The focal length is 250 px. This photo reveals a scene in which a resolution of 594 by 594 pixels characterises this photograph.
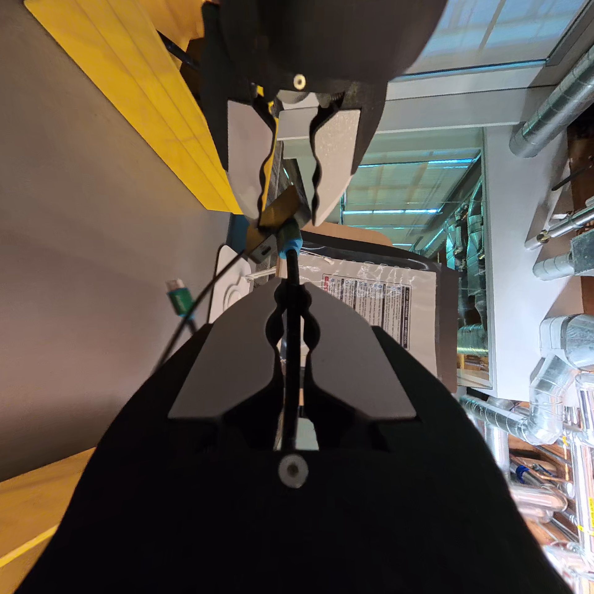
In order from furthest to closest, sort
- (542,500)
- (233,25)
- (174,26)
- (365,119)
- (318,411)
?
1. (542,500)
2. (174,26)
3. (365,119)
4. (233,25)
5. (318,411)

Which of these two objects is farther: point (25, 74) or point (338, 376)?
point (25, 74)

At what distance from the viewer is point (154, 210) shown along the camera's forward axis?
1.061 ft

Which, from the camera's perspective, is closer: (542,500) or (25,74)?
(25,74)

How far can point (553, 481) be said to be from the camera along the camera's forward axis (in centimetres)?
256.6

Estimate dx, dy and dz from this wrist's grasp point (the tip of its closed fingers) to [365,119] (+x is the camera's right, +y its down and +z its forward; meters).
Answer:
(0.043, -0.099, 0.004)

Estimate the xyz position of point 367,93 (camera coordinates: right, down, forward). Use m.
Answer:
(0.039, -0.113, 0.138)

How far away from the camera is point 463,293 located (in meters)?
4.06

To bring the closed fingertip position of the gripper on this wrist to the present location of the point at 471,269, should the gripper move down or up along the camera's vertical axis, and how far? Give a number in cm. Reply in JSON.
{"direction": "up", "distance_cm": 38.7}

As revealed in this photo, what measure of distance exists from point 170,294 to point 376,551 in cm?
35.8

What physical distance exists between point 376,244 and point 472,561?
500 millimetres

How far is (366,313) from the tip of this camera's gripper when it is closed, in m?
0.35

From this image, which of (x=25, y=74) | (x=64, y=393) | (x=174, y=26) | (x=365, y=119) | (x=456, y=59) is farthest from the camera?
(x=456, y=59)

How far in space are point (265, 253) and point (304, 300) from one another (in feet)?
0.28

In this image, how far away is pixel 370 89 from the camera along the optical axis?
0.447 feet

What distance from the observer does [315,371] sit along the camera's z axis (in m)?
0.08

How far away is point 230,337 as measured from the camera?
0.09m

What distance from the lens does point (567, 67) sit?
8.104 ft

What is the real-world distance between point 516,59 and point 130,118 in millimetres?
3938

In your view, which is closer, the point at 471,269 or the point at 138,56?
the point at 138,56

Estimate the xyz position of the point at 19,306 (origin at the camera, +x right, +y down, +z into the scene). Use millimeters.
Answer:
(-219, 7, 196)

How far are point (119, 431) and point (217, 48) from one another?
16.1cm

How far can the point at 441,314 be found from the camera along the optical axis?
1.821 ft

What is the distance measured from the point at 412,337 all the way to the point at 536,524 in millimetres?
3637

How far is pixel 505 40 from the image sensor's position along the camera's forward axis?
7.726 ft

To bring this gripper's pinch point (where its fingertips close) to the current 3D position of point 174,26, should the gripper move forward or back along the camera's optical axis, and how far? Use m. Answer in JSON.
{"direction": "forward", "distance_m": 0.184}

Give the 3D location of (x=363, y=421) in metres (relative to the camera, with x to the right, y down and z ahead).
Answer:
(0.017, 0.032, 0.063)
